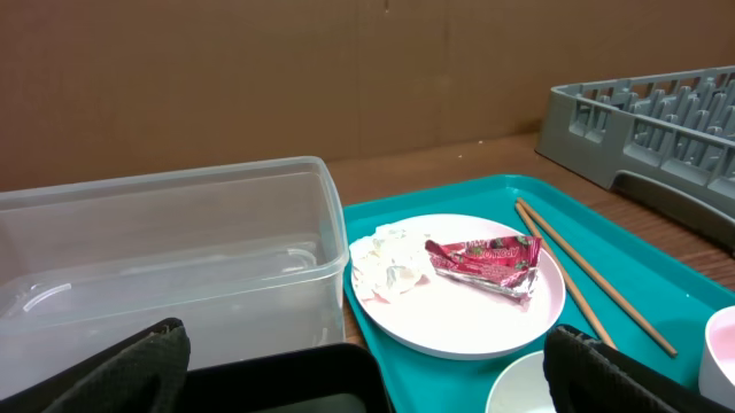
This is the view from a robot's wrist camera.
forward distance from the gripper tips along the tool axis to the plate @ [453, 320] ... 0.165 m
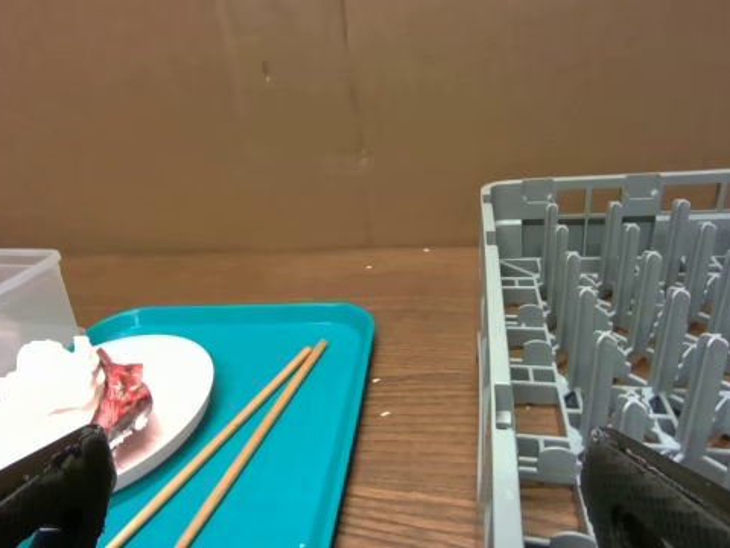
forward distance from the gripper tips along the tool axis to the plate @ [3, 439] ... 0.216 m
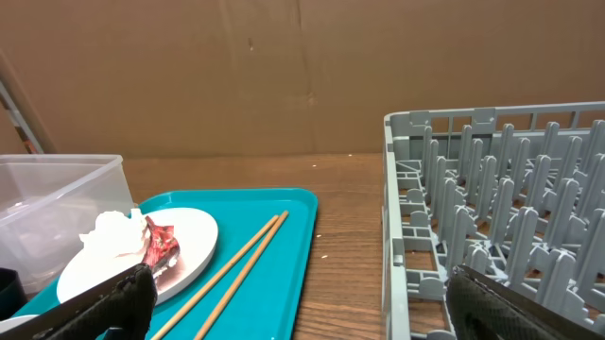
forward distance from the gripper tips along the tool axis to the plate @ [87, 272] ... 0.215 m
